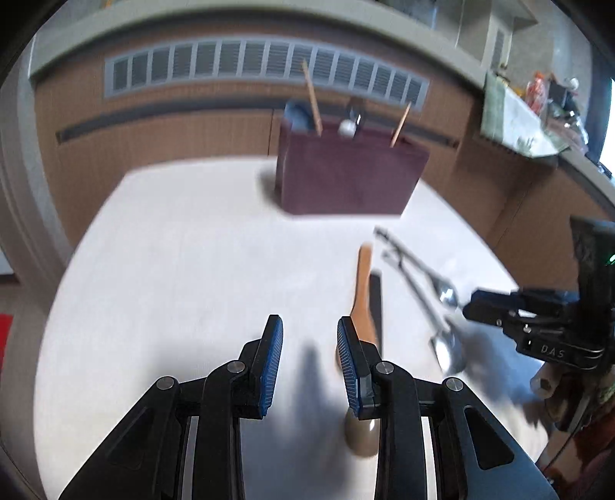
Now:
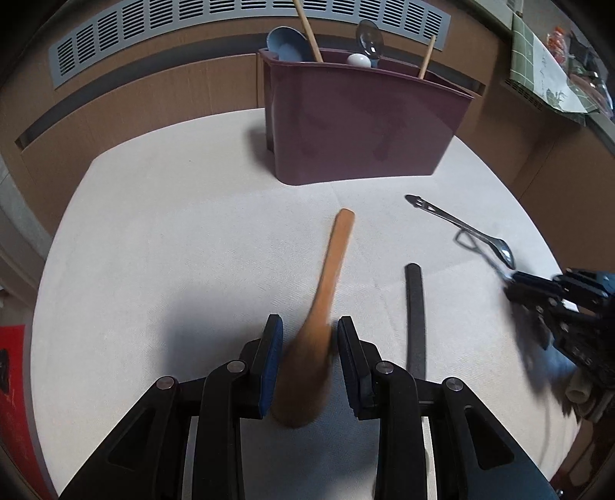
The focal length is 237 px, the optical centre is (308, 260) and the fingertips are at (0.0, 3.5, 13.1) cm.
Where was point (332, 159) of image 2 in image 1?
[323, 200]
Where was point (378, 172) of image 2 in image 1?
[357, 212]
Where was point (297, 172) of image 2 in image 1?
[297, 207]
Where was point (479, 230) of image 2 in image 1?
[431, 267]
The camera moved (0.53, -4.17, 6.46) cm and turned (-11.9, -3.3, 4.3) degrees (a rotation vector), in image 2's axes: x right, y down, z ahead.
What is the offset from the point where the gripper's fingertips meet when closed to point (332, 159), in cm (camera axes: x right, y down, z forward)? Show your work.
In image 1: (323, 200)
Lens distortion: too large to triangulate
Estimated depth ≈ 17.6 cm
Right of the camera ≈ 1.9 cm
Down from the camera ≈ -8.0 cm
From the fingertips = (right, down, depth) - fingertips = (1.9, -8.0, 17.6) - (0.0, 3.5, 13.1) = (1.9, -11.5, 4.5) cm
Would the fingertips close on that exact spot? no
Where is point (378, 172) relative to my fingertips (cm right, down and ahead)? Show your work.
In image 1: (357, 212)
Lens distortion: too large to triangulate
Estimated depth ≈ 20.2 cm
Right of the camera ≈ 6.5 cm
Down from the camera ≈ -8.2 cm
From the fingertips = (right, down, depth) - fingertips = (6.5, -8.2, 20.2) - (0.0, 3.5, 13.1) = (6.5, -11.7, 7.1) cm
Would the fingertips close on that exact spot? no
